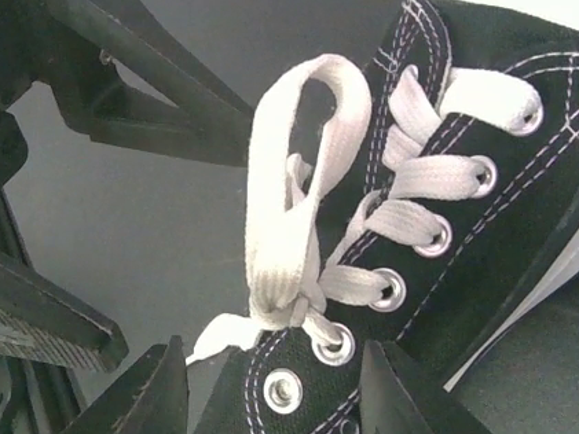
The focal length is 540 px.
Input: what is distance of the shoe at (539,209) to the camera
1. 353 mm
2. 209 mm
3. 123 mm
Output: 3
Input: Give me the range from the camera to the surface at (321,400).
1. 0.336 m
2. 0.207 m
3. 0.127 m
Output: 3
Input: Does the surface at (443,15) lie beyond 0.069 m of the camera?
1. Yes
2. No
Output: 1
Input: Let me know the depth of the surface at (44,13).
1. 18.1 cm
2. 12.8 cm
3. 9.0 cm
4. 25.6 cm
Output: 2
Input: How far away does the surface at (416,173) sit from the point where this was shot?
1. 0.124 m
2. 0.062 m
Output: 1
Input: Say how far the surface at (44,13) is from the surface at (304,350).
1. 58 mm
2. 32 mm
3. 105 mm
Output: 3
